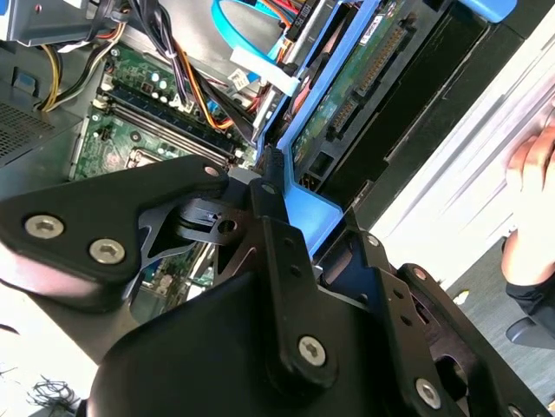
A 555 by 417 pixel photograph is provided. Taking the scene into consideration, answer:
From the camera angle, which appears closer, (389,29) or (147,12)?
(389,29)

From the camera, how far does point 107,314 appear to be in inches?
2.59

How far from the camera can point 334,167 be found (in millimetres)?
146

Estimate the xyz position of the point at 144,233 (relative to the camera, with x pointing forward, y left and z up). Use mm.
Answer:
(90, 35, -7)

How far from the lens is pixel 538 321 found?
64.2 centimetres

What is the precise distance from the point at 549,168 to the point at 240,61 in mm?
359

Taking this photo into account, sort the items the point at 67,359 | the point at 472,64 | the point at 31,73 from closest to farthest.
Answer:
the point at 67,359 < the point at 472,64 < the point at 31,73

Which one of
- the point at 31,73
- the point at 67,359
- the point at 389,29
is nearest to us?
the point at 67,359

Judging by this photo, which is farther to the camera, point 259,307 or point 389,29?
point 389,29

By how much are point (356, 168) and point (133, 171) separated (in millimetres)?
89

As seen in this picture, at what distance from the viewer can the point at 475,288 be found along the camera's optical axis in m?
1.604

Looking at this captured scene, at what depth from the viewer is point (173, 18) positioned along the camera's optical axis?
0.329 m

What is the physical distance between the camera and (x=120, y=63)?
0.335m

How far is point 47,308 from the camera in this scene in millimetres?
61

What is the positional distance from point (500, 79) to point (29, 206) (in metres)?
0.425

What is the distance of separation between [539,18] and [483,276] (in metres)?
1.664

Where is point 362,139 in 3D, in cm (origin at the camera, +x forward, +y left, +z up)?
(14.1, -3.6, 2.8)

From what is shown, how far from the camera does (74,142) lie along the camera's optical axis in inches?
14.87

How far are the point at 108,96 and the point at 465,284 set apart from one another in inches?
67.13

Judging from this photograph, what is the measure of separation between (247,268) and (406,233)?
15.92 inches

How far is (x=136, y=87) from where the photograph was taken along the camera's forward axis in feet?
1.130

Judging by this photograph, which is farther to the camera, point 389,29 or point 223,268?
point 389,29

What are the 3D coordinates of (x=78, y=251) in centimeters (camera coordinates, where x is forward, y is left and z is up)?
(6.3, 3.7, -0.8)
